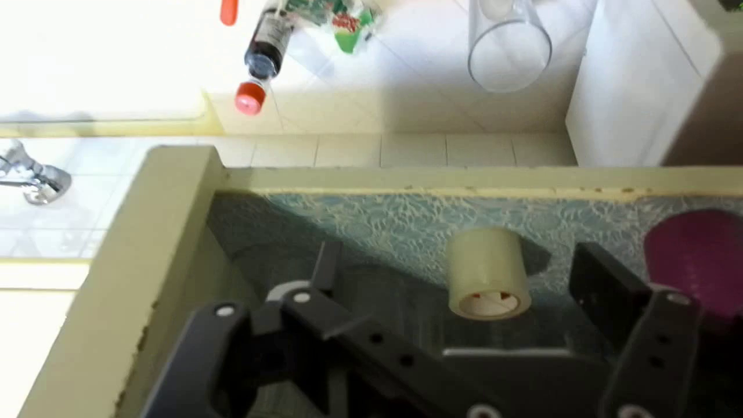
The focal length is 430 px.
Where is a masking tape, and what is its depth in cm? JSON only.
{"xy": [486, 270], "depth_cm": 30.5}
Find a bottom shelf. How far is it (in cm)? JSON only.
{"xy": [360, 223], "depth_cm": 31.6}
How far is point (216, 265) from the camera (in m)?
0.34
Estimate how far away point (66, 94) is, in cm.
70.7
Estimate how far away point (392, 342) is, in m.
0.09
